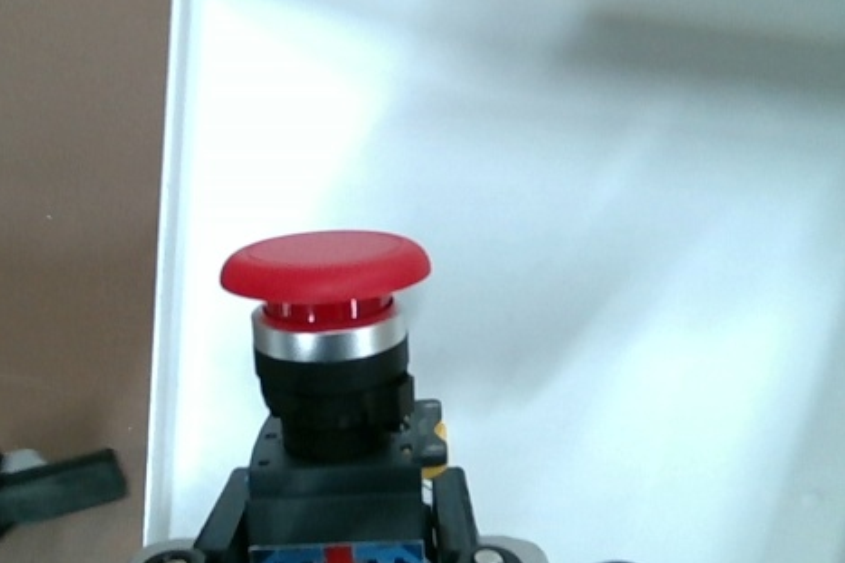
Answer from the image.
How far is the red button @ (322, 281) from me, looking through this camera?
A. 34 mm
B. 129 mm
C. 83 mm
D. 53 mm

B

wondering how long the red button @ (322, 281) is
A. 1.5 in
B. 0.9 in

A

